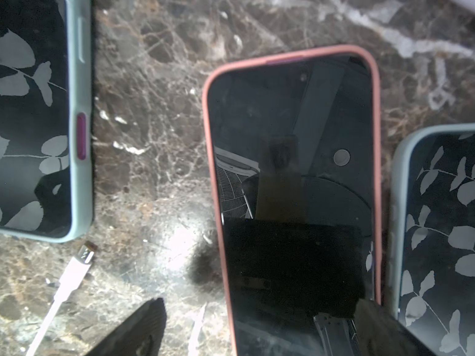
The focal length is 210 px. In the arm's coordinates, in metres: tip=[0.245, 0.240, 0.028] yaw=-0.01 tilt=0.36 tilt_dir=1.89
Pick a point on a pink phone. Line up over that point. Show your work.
Pink phone: at (292, 107)
Going straight down, the gripper lands at: (260, 295)
Offset right in the picture ~ 0.013 m
Offset up in the picture ~ 0.084 m
Picture right, in the arm's axes = (cos(yaw), sin(yaw)) = (cos(-0.01), sin(-0.01)) = (1.000, -0.010)
Picture up, in the arm's axes = (-sin(yaw), cos(yaw)) = (0.010, 1.000)
Move = offset right * picture right + offset up * picture up = 0.013 * (1.000, -0.010) + 0.084 * (0.010, 1.000) = (0.014, 0.084) m
New position = tip + move = (0.245, 0.240) + (0.014, 0.084) = (0.259, 0.324) m
Distance to move = sqrt(0.014**2 + 0.084**2) = 0.085 m
Lined up to begin with (within 0.02 m)? 0.085 >= 0.02, so no
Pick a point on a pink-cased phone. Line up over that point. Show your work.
Pink-cased phone: at (292, 57)
Going straight down, the gripper lands at: (260, 295)
Offset right in the picture ~ 0.012 m
Offset up in the picture ~ 0.103 m
Picture right, in the arm's axes = (cos(yaw), sin(yaw)) = (cos(-0.01), sin(-0.01)) = (1.000, -0.010)
Picture up, in the arm's axes = (-sin(yaw), cos(yaw)) = (0.010, 1.000)
Move = offset right * picture right + offset up * picture up = 0.012 * (1.000, -0.010) + 0.103 * (0.010, 1.000) = (0.013, 0.103) m
New position = tip + move = (0.245, 0.240) + (0.013, 0.103) = (0.258, 0.343) m
Distance to move = sqrt(0.013**2 + 0.103**2) = 0.104 m
Lined up to begin with (within 0.02 m)? 0.104 >= 0.02, so no
